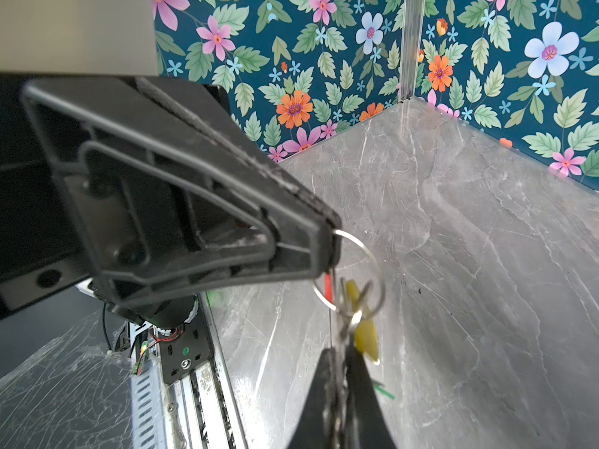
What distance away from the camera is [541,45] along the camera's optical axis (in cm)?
40.8

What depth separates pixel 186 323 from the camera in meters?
0.45

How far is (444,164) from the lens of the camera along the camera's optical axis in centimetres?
53.2

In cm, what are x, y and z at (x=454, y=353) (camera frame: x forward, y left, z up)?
(32.7, -21.7, -16.8)

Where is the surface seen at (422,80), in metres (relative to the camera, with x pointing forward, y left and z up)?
(0.704, -0.375, 0.411)

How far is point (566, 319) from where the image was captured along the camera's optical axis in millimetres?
307

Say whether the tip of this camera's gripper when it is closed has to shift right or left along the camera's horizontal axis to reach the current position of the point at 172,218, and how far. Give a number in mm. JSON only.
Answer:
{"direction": "left", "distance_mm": 56}

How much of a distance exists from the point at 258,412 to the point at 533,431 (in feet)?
1.10

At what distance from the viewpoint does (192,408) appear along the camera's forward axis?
1.252 feet

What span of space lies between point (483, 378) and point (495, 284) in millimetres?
135

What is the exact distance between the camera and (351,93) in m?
0.72

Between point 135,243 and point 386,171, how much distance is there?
55.3cm

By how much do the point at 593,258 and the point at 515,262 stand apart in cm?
12.1

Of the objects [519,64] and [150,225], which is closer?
[150,225]

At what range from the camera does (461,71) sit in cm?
57.8

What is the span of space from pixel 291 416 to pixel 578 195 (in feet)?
2.03

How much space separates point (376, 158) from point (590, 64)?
0.41 m

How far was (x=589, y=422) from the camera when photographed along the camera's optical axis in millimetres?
248

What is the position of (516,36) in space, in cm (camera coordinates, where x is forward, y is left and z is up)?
(43.9, -44.1, 36.1)

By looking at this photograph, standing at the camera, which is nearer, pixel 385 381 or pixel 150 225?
pixel 150 225

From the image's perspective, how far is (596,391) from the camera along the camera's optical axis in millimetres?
258

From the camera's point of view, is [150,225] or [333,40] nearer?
[150,225]

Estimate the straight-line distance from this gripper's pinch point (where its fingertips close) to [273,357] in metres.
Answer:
0.33

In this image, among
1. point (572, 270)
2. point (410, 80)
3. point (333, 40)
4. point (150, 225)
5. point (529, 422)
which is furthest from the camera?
point (410, 80)

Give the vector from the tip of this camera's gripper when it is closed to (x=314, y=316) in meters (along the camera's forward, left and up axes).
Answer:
(0.316, -0.014, -0.091)

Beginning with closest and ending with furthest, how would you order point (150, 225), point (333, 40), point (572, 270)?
point (150, 225), point (572, 270), point (333, 40)

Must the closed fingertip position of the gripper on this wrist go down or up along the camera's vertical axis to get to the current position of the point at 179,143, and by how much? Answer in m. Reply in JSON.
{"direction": "up", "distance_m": 0.065}
